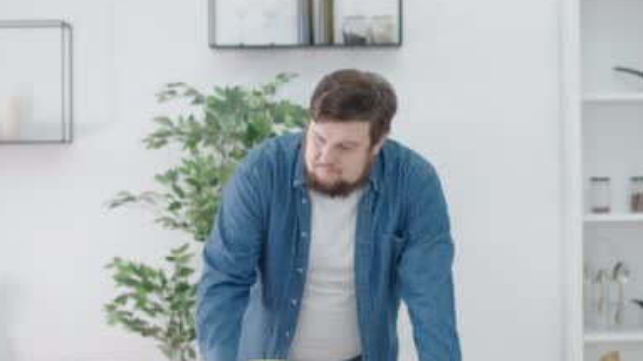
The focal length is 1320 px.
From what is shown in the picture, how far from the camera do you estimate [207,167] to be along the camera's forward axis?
161 inches

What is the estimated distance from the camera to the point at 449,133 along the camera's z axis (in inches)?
178

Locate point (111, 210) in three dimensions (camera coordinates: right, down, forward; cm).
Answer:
(-72, 10, 455)

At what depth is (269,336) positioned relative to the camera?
10.3ft

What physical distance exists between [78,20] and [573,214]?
5.90 feet

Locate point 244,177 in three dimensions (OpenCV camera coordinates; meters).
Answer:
(-0.18, -0.01, 3.09)

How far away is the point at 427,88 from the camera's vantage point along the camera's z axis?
14.8ft

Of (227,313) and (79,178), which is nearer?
(227,313)

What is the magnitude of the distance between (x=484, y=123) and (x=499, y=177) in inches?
7.5

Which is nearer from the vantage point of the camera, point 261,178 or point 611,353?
point 261,178

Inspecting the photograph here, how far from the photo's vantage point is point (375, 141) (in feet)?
9.67

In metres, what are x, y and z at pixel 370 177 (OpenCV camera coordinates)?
(0.11, -0.01, 3.05)

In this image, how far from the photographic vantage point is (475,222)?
14.9ft

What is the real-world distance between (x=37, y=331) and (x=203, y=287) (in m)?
1.66

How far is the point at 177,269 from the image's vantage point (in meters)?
4.18

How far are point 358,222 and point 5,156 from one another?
1.93 metres

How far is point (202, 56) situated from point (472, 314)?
50.5 inches

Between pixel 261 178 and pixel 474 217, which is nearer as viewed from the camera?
pixel 261 178

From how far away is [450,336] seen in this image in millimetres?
3006

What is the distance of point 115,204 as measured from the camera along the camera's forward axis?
4297 millimetres

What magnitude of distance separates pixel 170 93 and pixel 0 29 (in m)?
0.74
